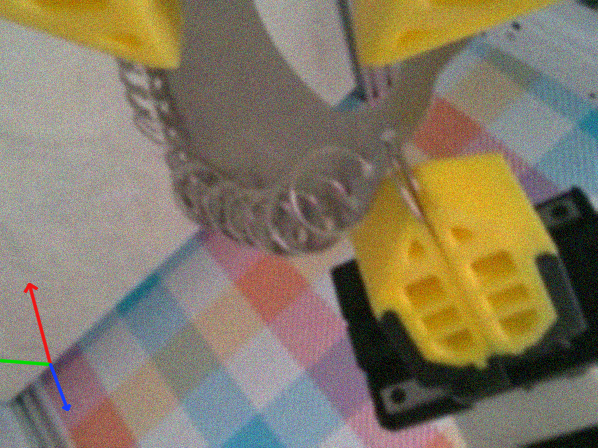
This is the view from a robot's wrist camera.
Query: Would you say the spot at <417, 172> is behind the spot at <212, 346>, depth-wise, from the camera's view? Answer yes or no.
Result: No.
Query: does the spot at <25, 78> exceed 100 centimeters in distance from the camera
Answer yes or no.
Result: No.
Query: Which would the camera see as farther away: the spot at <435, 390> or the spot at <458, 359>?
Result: spot at <435, 390>
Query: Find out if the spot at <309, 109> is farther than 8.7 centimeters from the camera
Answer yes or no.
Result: Yes.
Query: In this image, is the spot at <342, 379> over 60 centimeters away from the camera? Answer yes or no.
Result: Yes.
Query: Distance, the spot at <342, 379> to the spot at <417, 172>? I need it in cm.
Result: 62.9
